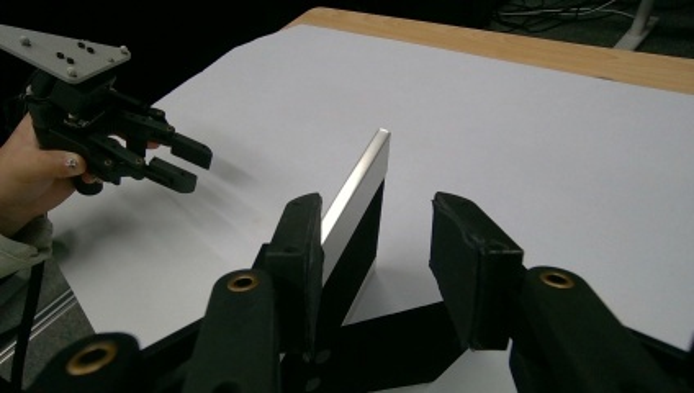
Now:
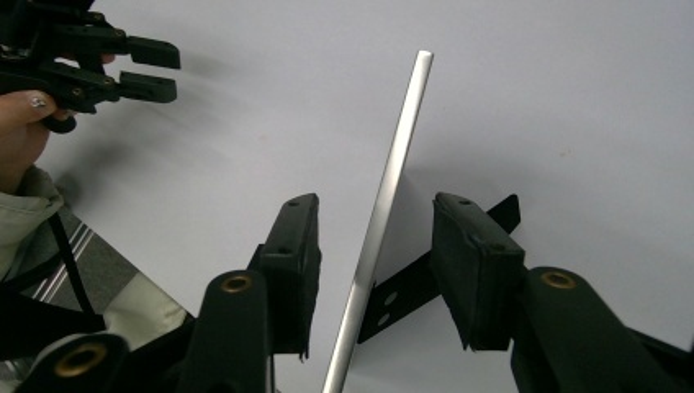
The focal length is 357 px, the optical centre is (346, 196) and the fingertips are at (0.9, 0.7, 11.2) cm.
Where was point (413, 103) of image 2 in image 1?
[370, 156]
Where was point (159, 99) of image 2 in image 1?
[177, 187]
